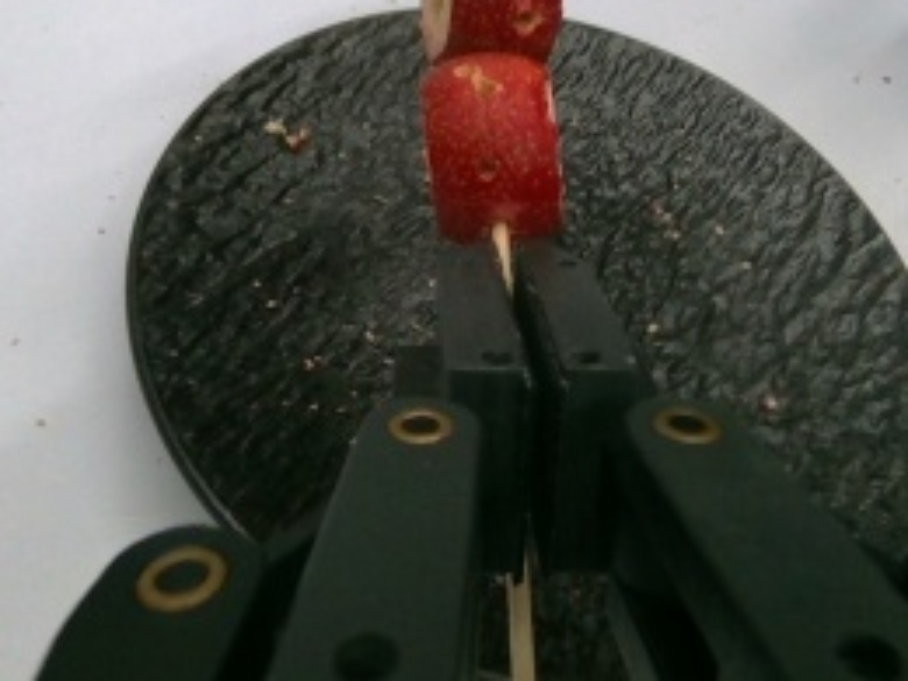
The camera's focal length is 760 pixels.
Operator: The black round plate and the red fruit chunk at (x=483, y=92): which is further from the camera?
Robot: the black round plate
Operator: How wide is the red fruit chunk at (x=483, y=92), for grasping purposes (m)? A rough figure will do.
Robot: 0.02 metres
